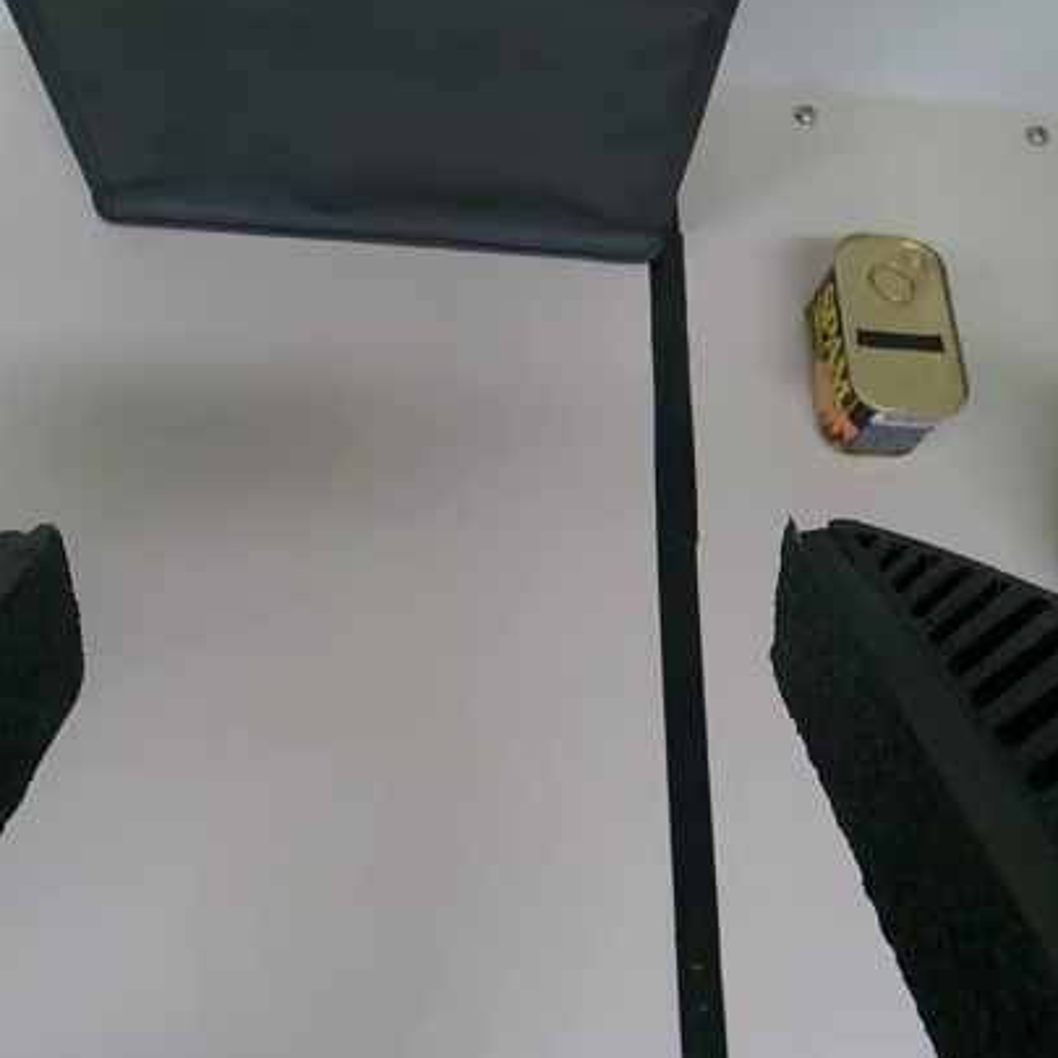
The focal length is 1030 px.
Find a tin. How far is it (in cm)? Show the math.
Location: (892, 377)
Edge pixels: (879, 236), (895, 453)
Size in the image = sqrt((895 - 879)^2 + (453 - 236)^2) = 218 px
Physical size ≈ 10.8 cm
Distance from the camera = focal length * physical size / size in the image = 1030 * 10.8 / 218 = 51.0 cm
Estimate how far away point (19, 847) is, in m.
0.399
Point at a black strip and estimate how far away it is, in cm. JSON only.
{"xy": [670, 338], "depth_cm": 52.2}
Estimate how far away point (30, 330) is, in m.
0.499
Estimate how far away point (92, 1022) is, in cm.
37.5
